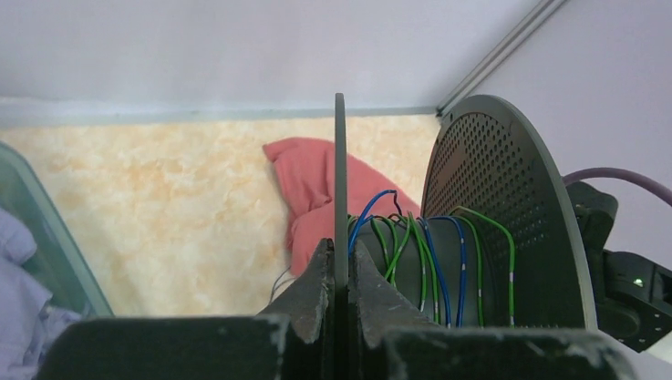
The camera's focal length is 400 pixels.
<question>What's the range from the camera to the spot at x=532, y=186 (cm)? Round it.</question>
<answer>Approximately 13 cm.</answer>
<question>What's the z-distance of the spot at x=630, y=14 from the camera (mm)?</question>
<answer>Looks like 688 mm.</answer>
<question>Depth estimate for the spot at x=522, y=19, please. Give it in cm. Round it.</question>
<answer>The depth is 82 cm.</answer>
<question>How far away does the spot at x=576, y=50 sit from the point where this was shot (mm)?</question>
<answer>That's 767 mm.</answer>
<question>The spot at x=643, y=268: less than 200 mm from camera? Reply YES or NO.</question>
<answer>NO</answer>
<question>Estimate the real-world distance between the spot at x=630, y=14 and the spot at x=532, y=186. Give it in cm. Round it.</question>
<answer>Close to 78 cm.</answer>
